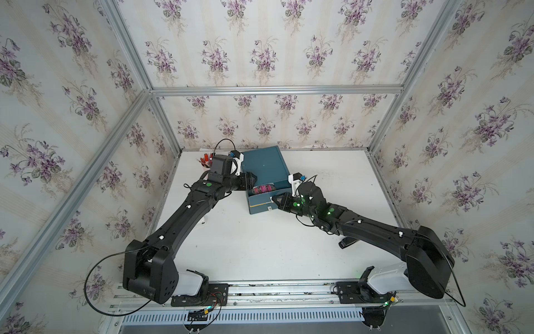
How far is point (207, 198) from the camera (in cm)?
54.7
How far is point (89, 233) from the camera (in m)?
0.655
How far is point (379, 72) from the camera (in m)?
0.931
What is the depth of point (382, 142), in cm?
117.9
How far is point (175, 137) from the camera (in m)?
1.167
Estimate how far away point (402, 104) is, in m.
1.009
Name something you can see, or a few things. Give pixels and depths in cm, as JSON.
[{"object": "aluminium mounting rail", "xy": [355, 294], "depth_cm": 74.2}]
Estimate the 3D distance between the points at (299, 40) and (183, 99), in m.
0.603
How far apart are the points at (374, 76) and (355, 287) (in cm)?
90.9
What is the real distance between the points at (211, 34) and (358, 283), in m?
1.063
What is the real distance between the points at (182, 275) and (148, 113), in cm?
78.4
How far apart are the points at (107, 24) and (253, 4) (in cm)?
52.5
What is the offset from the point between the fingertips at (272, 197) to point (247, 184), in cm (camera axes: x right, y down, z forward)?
-9.0, -5.9, -7.6
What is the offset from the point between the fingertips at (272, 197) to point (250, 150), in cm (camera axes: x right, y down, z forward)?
-9.3, -19.4, 11.0
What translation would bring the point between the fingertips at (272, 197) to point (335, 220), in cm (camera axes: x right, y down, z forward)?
17.6, 3.3, -21.5
